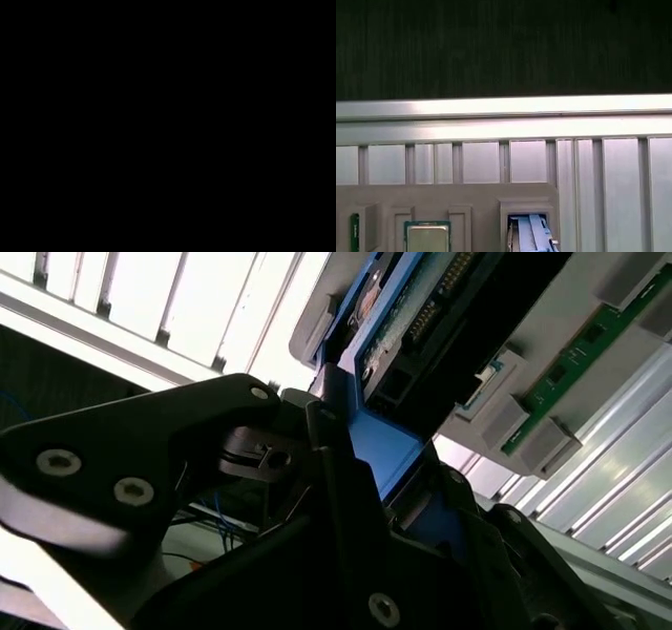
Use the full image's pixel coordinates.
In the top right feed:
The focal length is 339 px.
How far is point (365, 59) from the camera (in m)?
1.09
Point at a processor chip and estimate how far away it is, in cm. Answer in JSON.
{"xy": [427, 245], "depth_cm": 26.1}
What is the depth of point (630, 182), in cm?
28.8
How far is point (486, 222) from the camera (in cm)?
27.4
